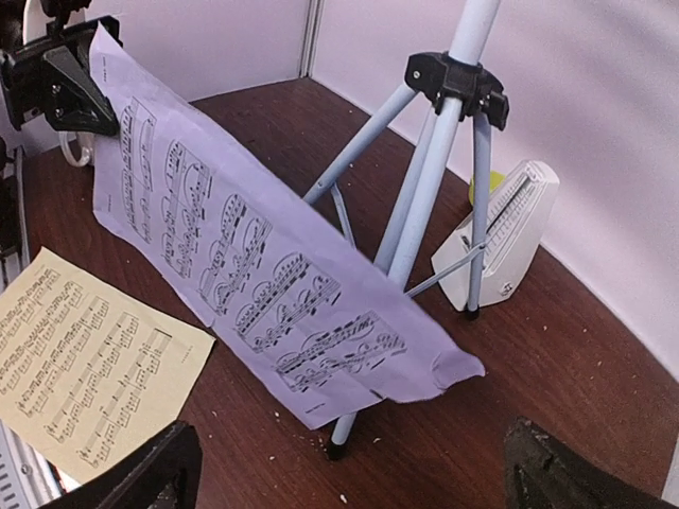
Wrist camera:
> For alignment with the page at pixel (x=92, y=360), is a rightward move of the end effector required? True or false?
False
> Estimate the camera's range to the page at pixel (x=92, y=360). Answer in centimetres. Leave out the unit.
30.8
